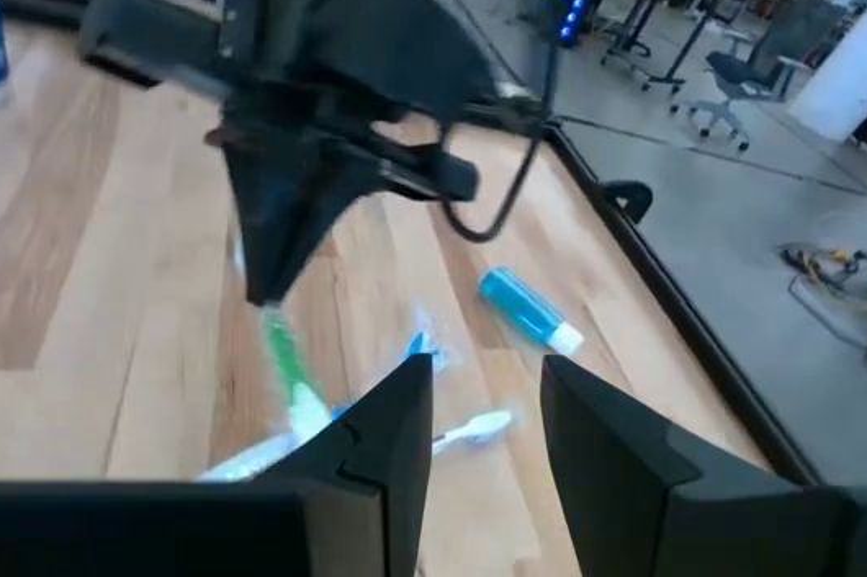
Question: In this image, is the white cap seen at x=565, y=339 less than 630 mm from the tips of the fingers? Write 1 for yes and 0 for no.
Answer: 1

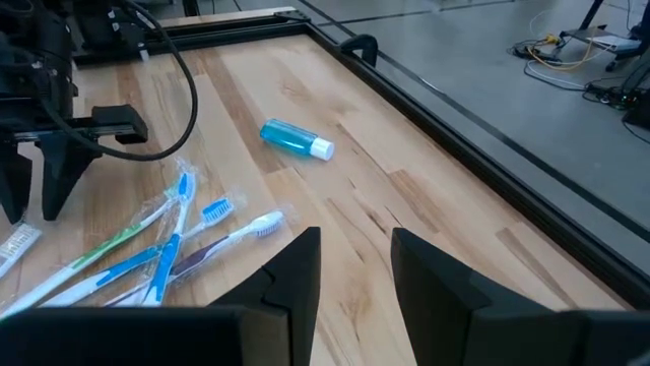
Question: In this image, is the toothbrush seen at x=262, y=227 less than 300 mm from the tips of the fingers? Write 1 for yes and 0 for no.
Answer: 1

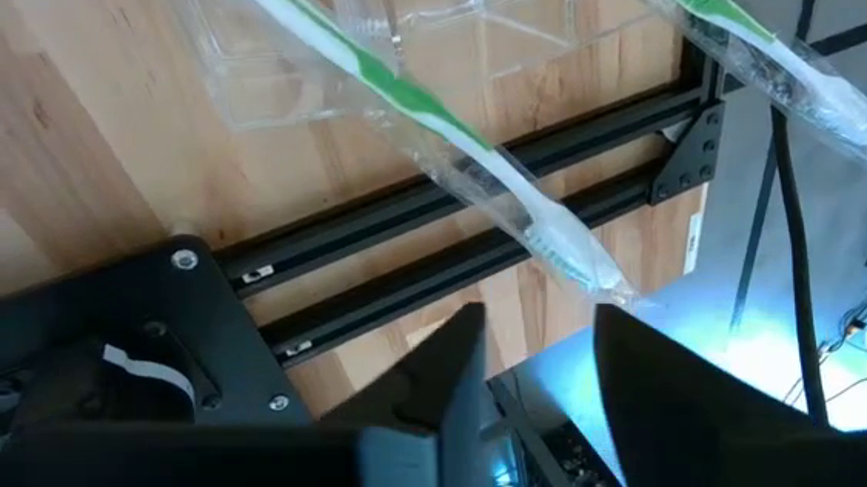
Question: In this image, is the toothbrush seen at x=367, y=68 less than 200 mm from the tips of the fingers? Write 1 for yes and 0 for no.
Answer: 1

